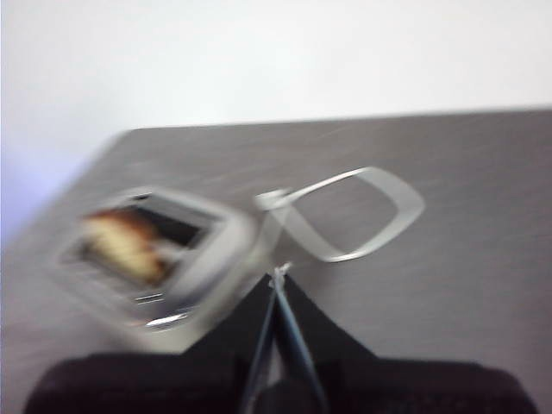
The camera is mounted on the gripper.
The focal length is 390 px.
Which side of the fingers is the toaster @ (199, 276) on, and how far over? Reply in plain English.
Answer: The left/right displacement of the toaster @ (199, 276) relative to the tool tip is 8.3 cm to the left.
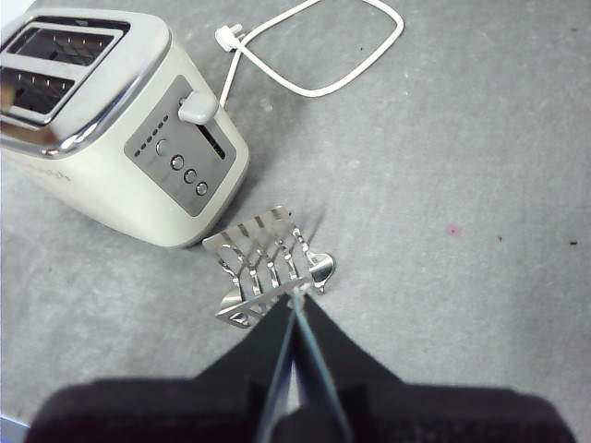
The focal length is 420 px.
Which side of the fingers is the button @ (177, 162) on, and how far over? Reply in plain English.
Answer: The left/right displacement of the button @ (177, 162) relative to the tool tip is 10.8 cm to the left.
